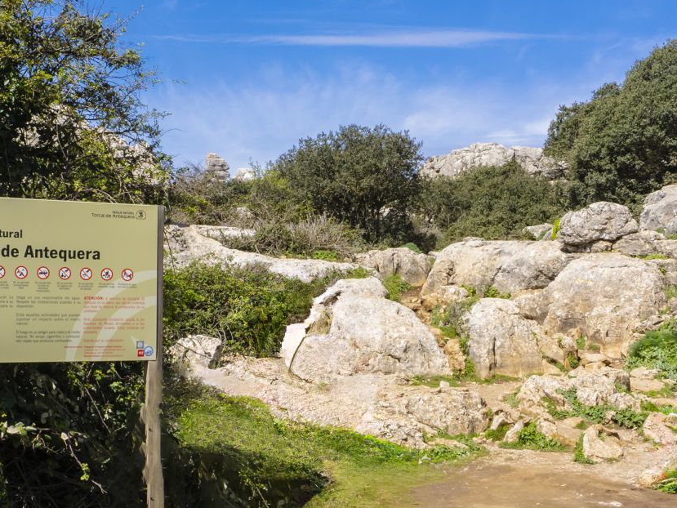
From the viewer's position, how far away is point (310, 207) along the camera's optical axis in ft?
91.3

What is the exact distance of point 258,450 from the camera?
29.0ft

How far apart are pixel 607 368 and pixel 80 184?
1046 cm

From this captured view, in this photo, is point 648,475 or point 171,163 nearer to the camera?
point 171,163

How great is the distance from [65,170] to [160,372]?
222cm

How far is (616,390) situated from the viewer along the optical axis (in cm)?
1181

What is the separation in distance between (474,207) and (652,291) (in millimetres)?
17860

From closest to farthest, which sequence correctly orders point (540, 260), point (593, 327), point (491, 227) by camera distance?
1. point (593, 327)
2. point (540, 260)
3. point (491, 227)

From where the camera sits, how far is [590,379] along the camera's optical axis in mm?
11903

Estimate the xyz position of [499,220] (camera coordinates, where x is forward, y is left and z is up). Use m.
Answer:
(31.68, -7.52, 1.55)

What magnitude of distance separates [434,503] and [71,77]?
6064 mm

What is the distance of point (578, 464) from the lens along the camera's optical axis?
9.80m

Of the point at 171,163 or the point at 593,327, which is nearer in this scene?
the point at 171,163

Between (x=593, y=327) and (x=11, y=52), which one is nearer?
(x=11, y=52)

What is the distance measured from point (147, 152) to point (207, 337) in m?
7.44

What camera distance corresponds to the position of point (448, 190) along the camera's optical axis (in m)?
37.4

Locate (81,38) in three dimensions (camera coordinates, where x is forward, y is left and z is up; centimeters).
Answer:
(686, 242, 204)

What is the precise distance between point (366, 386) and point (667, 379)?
5.94 m

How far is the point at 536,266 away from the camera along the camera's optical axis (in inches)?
754

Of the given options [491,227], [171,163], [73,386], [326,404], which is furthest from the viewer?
[491,227]

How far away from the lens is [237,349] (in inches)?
590

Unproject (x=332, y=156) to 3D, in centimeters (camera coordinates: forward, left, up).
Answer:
(3100, 21, 434)

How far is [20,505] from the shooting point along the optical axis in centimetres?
556
